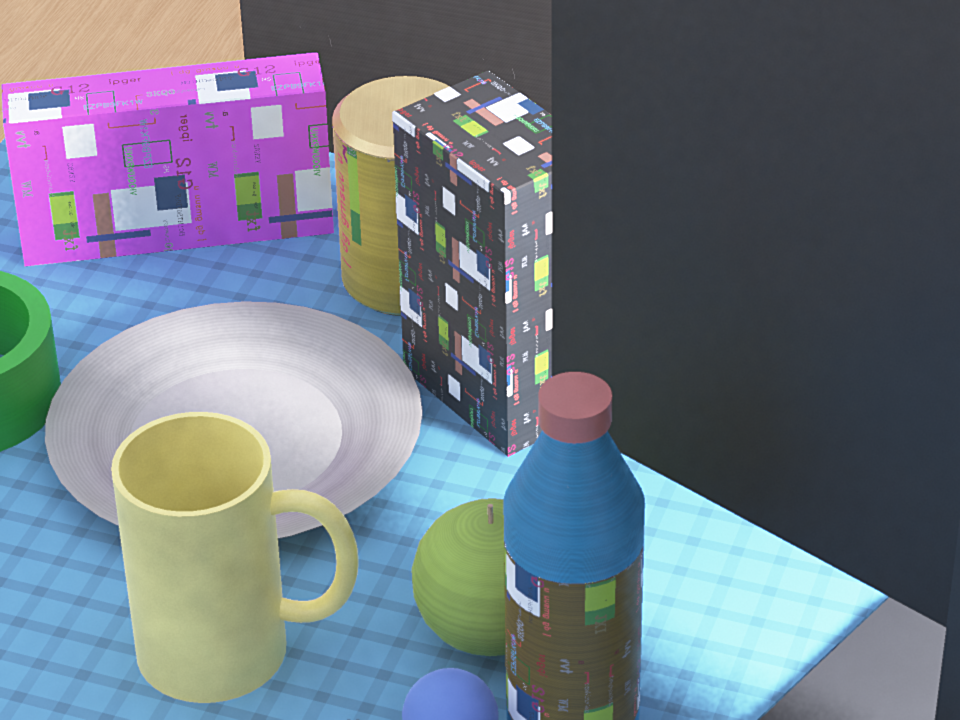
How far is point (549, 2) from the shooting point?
1.861 meters

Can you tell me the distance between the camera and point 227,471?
1.254 m

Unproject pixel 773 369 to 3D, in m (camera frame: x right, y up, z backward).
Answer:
(0.124, -0.004, -1.165)

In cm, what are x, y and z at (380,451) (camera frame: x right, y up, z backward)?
(-5.0, -4.6, -137.1)

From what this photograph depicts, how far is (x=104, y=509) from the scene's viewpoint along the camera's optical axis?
1.336 meters

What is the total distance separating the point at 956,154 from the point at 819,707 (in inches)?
12.11

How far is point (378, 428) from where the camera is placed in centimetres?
138.7

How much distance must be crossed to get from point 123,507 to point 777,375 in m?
0.289

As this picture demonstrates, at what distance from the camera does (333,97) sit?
1.974m

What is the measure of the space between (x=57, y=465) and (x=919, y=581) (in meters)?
0.441

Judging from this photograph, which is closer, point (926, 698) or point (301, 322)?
point (926, 698)

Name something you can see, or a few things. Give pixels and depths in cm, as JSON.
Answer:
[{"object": "bottle", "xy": [573, 564], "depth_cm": 114.1}, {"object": "box", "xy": [477, 253], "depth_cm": 132.6}]

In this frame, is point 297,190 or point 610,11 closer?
point 610,11

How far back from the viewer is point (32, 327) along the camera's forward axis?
1.397 meters

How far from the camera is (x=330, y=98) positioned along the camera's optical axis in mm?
1976

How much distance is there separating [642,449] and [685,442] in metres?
0.030

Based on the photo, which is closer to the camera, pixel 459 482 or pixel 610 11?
pixel 610 11

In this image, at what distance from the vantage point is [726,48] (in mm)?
1089
